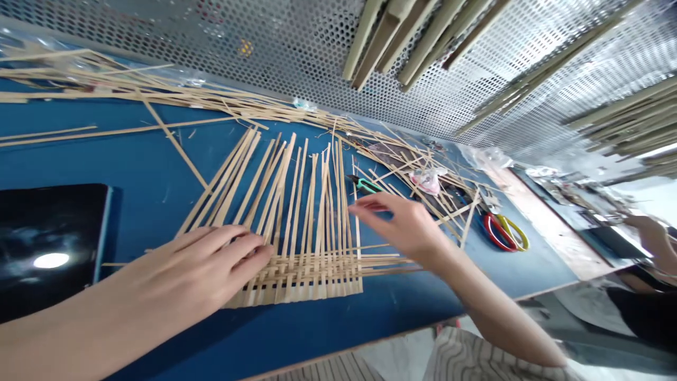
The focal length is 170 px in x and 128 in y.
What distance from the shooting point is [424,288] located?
0.770 ft

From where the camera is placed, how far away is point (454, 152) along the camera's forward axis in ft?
2.028

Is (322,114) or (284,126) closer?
(284,126)

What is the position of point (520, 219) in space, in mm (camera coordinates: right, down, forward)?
(533, 115, 494)

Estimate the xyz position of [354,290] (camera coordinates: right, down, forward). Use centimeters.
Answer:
(1.6, 16.2, 20.1)

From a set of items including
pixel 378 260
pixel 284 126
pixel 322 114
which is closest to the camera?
pixel 378 260

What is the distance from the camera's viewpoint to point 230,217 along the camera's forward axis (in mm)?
202

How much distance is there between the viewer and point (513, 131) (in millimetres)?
657

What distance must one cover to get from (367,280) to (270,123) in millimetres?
402

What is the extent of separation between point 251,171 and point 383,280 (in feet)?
0.919

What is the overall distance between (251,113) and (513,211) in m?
0.782

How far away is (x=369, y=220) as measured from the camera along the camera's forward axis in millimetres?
192

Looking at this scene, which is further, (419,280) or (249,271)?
(419,280)

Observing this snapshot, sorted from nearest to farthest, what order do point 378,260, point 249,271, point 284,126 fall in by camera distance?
point 249,271 → point 378,260 → point 284,126

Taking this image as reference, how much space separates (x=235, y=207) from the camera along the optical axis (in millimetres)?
211

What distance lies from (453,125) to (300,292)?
28.30 inches

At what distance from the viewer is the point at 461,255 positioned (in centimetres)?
16.8

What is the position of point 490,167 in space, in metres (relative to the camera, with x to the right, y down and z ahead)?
(0.592, -0.121, 0.658)

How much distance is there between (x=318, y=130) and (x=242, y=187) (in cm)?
25.6

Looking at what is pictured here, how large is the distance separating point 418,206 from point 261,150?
275mm

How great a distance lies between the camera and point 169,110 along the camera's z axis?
10.94 inches

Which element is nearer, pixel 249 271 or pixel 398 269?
pixel 249 271

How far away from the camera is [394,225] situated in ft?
0.569
